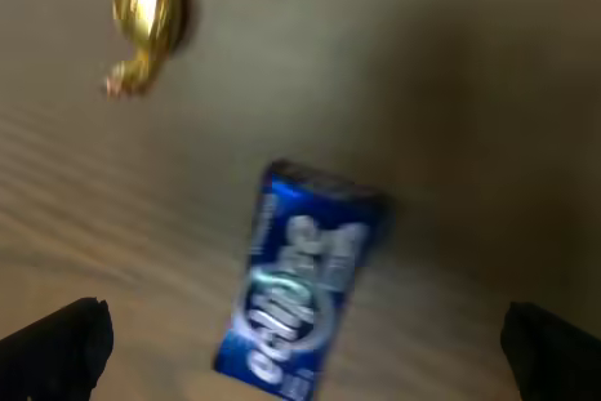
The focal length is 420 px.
Seen from the wrist camera, the blue pack seen at (320, 214) is offset from the fingertips by 0.2 cm right.
Counting only the direction the gripper points, the blue pack seen at (320, 214) is ahead of the jaw tips by 5.3 cm.
